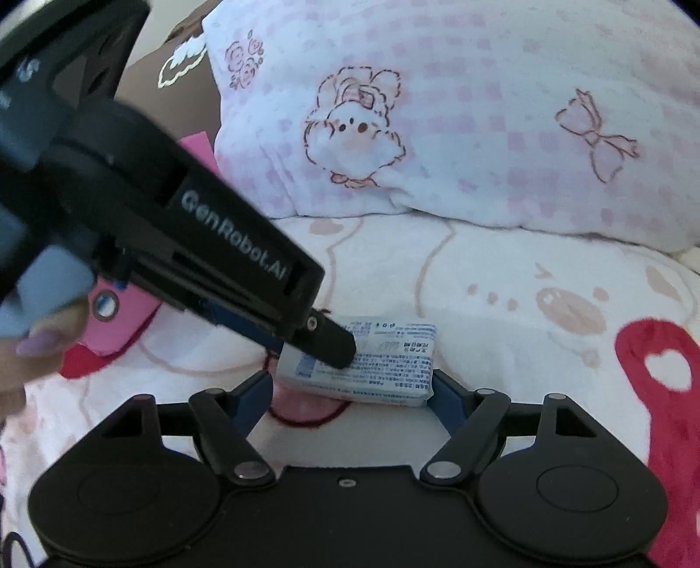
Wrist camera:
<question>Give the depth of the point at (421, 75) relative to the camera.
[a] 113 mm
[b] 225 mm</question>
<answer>[b]</answer>
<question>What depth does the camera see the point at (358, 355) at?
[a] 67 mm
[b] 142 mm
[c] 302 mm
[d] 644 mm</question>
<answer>[b]</answer>
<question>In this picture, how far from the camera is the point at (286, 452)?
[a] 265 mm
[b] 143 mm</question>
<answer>[b]</answer>
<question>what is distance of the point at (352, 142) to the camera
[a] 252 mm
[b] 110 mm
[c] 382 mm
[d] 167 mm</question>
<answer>[a]</answer>
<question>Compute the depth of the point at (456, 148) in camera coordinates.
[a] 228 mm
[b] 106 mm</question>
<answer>[a]</answer>
